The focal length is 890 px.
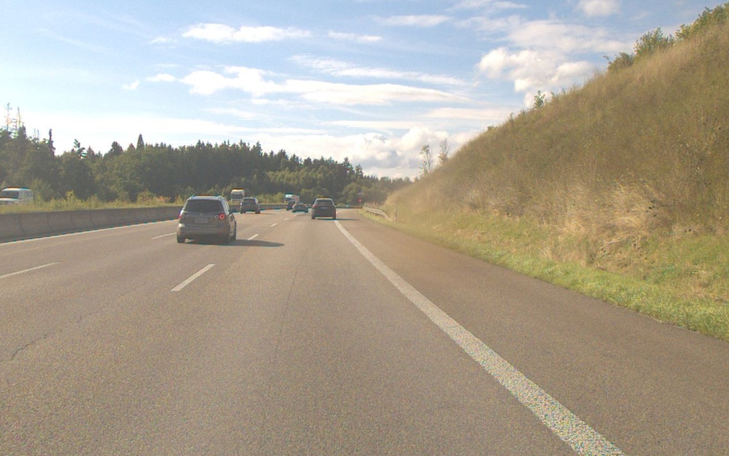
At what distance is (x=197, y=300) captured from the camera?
13277 mm

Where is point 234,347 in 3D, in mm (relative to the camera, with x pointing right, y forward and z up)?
(-1352, 9157, -1178)

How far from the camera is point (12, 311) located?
11.5 metres

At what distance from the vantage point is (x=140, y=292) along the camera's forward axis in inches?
565

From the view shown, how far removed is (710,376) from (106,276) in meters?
12.0

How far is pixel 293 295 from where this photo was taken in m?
14.2

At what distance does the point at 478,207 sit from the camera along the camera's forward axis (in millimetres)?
45138

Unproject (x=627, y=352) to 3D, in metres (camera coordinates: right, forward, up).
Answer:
(2.71, 9.35, -1.22)

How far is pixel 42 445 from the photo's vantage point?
5.38 metres

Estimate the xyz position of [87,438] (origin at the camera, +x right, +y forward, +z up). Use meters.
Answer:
(-1.77, 5.63, -1.28)

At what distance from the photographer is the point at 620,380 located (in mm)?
7848

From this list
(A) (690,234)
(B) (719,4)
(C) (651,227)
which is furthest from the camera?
(B) (719,4)

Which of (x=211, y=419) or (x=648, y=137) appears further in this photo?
(x=648, y=137)

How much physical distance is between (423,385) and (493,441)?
1605mm

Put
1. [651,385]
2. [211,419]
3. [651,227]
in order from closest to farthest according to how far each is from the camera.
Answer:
[211,419], [651,385], [651,227]

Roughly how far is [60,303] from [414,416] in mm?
7812

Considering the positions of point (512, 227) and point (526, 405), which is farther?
point (512, 227)

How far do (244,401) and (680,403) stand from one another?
3.36 metres

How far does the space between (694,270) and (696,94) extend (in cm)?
1950

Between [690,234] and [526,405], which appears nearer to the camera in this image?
[526,405]

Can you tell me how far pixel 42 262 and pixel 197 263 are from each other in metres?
3.52

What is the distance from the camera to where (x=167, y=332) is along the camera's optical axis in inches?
397

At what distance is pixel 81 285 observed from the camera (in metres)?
15.0
